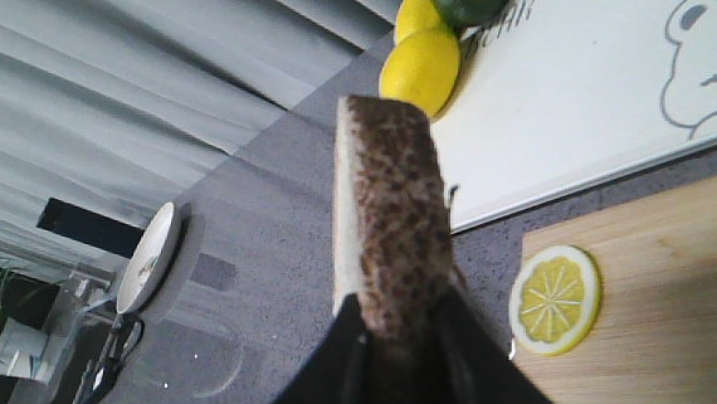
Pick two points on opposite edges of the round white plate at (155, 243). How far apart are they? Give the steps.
Real span ≈ 19.1 cm
Opposite edges: (124, 312), (176, 209)
Apparent span = √((176 - 124)² + (312 - 209)²) = 115 px
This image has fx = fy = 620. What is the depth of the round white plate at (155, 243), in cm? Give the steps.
Distance from the camera = focal length × real span / apparent span = 620 × 19.1 / 115 = 103.0 cm
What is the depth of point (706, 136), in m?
0.297
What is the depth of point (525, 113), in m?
0.440
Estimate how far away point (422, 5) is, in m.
0.543
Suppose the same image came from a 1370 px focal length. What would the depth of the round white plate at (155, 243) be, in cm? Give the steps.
Distance from the camera = focal length × real span / apparent span = 1370 × 19.1 / 115 = 227.5 cm
